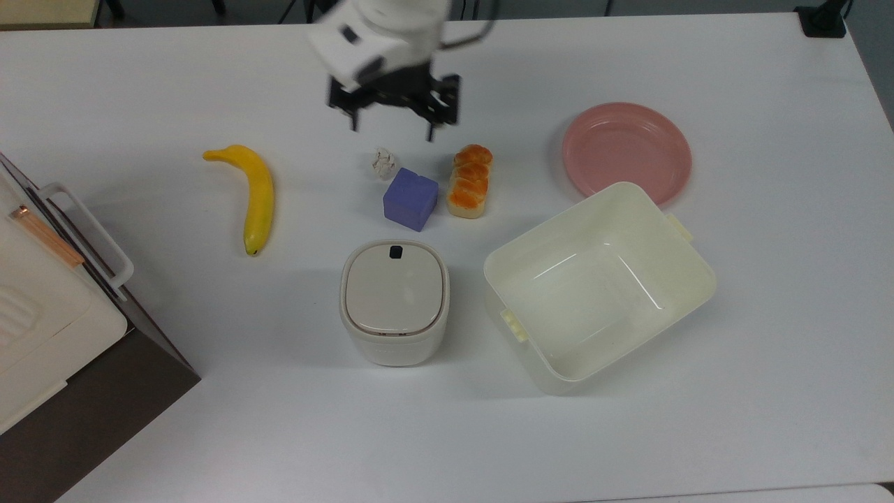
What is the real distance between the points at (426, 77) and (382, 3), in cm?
12.6
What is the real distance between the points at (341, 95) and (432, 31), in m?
0.177
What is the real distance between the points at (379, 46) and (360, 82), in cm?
12.2
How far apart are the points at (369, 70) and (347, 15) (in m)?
0.051
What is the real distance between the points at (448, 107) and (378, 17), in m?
0.169
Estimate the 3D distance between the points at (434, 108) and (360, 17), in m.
0.184
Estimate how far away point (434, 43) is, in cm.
59.3
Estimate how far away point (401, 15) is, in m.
0.538
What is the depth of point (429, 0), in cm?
53.6
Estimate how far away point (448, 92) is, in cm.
67.0
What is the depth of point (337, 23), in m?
0.563
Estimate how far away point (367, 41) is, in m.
0.555
